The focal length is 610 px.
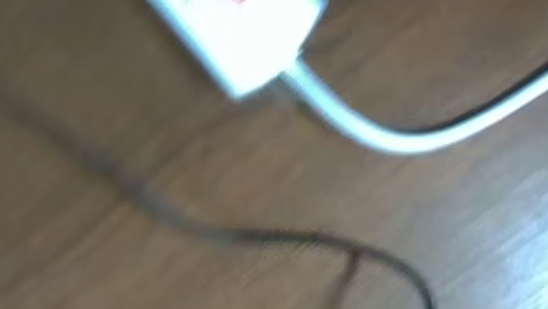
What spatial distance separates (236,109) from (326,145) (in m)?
0.054

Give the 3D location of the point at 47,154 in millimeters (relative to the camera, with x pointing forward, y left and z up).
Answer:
(340, 131, 0)

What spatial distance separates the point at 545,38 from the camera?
360 mm

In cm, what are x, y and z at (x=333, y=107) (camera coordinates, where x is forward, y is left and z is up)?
(33.8, -3.1, 2.5)

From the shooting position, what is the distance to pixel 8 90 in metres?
0.340

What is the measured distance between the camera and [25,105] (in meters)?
0.340

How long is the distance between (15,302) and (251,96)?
0.596 ft

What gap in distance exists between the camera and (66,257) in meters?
0.337

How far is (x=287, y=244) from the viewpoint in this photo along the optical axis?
13.62 inches

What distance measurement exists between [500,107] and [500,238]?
0.238 feet

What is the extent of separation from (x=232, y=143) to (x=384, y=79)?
0.091 metres

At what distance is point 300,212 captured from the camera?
0.347 metres

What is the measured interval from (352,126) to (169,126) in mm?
102

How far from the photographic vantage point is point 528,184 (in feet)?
1.170

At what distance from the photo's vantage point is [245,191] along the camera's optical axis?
13.62 inches

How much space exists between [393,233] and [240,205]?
88 millimetres

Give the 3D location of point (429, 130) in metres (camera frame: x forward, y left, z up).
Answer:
(0.353, -0.085, 0.013)

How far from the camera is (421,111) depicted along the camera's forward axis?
0.354 metres
